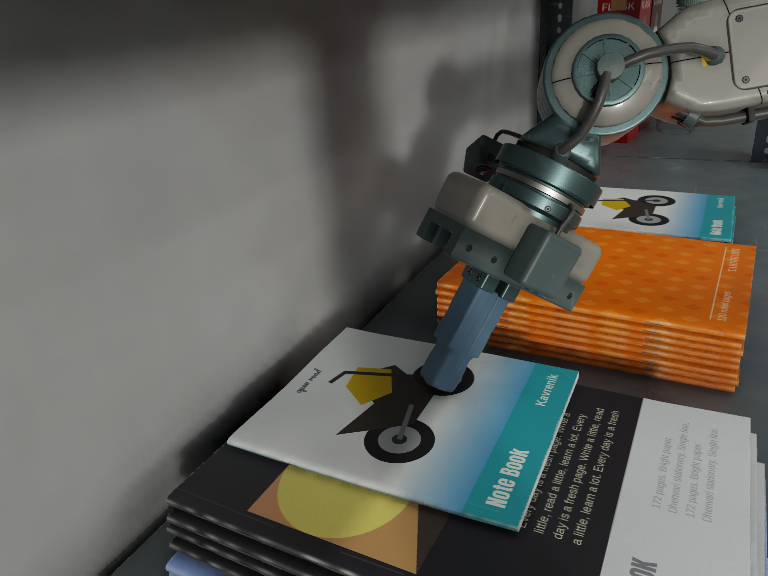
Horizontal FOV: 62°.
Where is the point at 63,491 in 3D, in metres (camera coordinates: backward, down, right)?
(-0.347, 0.111, -0.175)

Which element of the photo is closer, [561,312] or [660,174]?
[561,312]

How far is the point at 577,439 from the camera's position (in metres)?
0.39

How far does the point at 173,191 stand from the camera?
389 mm

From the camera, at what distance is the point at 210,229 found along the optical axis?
0.42 meters

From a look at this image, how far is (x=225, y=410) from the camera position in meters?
0.46

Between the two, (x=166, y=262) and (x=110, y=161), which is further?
(x=166, y=262)

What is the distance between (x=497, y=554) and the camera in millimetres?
315

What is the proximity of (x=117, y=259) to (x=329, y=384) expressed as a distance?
16.8 centimetres

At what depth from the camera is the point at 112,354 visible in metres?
0.36

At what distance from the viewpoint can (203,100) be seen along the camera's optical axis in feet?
1.32

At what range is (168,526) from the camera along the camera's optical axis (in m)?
0.36

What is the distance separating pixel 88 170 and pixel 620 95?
0.30 meters

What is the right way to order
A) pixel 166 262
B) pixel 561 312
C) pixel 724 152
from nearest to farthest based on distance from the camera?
pixel 166 262
pixel 561 312
pixel 724 152

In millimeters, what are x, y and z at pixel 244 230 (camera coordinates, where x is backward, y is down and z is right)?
(-456, -41, -100)

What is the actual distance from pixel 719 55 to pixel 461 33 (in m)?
0.47

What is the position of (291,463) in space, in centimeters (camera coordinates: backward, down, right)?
(-38.2, 10.5, -5.6)

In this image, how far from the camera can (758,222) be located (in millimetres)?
796

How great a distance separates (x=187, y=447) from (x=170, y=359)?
0.07 m

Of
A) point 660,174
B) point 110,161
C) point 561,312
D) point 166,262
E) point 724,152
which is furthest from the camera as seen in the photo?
point 724,152

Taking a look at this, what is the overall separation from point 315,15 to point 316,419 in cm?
31.1

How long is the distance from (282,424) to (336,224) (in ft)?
0.71

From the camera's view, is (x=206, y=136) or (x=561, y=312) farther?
(x=561, y=312)
